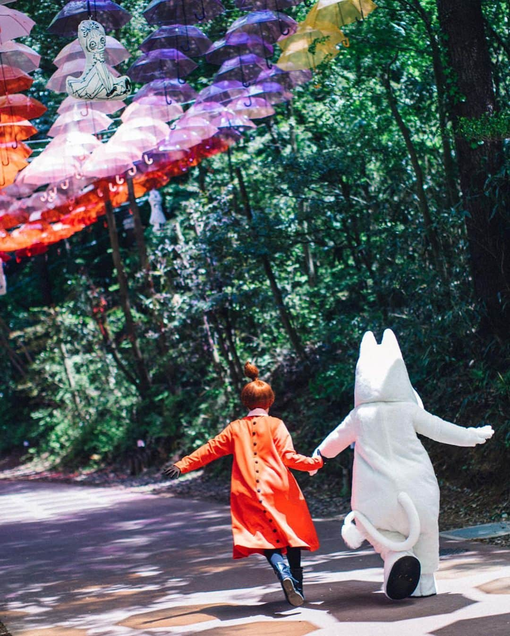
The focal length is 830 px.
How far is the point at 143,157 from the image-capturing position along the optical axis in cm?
1255

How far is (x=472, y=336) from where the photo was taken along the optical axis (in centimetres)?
999

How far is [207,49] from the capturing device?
924cm

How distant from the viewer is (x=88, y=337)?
21172 millimetres

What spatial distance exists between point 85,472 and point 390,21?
42.5 ft

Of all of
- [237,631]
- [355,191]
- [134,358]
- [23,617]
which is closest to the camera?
[237,631]

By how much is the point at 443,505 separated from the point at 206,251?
6890 millimetres

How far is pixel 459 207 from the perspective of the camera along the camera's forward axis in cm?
1013

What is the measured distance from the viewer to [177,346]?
1739 centimetres

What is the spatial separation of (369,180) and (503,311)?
160 inches

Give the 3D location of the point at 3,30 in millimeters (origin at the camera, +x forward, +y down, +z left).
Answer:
(7566, -2625, 2305)

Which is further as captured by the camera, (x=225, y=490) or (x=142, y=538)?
(x=225, y=490)

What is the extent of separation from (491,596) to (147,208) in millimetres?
19003

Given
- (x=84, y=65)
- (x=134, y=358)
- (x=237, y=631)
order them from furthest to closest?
(x=134, y=358)
(x=84, y=65)
(x=237, y=631)

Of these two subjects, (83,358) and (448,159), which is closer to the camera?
(448,159)

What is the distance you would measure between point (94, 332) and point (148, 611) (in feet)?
50.2

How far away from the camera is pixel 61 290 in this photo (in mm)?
26938

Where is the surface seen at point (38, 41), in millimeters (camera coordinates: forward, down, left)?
(11789, -3942, 3094)

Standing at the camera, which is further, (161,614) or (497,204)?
(497,204)

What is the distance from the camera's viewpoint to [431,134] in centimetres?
1249

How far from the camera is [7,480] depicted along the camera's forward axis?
21.0 meters

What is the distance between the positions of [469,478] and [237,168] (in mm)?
7525

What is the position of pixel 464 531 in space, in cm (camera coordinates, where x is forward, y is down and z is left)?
(794, 205, -202)
